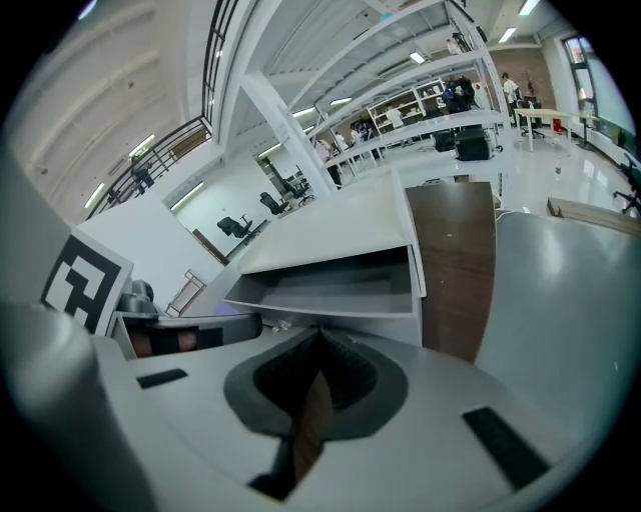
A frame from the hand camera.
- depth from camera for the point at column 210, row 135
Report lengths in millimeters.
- 2886 millimeters
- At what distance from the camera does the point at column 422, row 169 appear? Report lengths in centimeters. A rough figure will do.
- 120 centimeters
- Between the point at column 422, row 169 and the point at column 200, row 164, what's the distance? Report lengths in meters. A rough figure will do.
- 4.41 meters
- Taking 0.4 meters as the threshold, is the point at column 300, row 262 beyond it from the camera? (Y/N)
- N
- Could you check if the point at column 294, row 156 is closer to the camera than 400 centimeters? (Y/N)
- Y
